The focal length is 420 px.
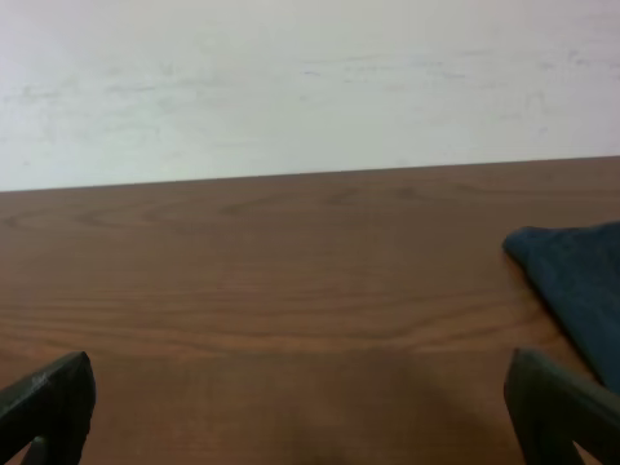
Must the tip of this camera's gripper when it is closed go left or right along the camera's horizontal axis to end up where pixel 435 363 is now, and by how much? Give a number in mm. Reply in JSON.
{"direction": "right", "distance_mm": 95}

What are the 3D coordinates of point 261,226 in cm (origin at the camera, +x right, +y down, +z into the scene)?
(-5.7, -0.7, 49.4)

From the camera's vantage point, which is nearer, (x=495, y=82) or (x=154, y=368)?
(x=154, y=368)

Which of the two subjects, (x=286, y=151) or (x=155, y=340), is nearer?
(x=155, y=340)

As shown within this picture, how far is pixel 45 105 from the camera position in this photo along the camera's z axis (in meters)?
0.553

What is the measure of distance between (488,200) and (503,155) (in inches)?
3.30

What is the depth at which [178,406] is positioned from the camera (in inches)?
11.36

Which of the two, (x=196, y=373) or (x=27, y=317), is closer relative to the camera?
(x=196, y=373)

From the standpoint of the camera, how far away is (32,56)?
20.53 inches

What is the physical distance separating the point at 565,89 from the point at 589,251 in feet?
0.793

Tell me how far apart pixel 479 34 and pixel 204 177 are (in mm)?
392

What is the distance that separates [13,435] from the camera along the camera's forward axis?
0.222 ft

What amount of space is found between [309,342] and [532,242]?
231 mm

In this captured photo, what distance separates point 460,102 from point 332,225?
8.77 inches

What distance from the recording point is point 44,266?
45.1 cm

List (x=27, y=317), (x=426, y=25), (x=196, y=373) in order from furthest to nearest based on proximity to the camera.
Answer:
(x=426, y=25) → (x=27, y=317) → (x=196, y=373)

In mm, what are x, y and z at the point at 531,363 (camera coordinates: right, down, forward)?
(46, 27, 88)

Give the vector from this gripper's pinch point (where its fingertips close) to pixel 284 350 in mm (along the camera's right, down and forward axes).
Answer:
(-16, 58, 233)

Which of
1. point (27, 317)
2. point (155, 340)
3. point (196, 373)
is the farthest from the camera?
point (27, 317)

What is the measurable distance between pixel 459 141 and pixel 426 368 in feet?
1.120

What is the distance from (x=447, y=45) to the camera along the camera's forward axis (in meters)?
0.487

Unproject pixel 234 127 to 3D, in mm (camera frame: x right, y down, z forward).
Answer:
(-100, -140, 552)

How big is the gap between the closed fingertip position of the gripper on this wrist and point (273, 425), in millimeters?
200

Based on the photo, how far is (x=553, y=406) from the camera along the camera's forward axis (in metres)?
0.080

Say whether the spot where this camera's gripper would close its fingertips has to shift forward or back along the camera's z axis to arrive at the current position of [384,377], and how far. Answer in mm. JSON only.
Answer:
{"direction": "forward", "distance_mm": 204}

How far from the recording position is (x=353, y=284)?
0.392m

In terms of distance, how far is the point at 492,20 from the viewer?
1.554 ft
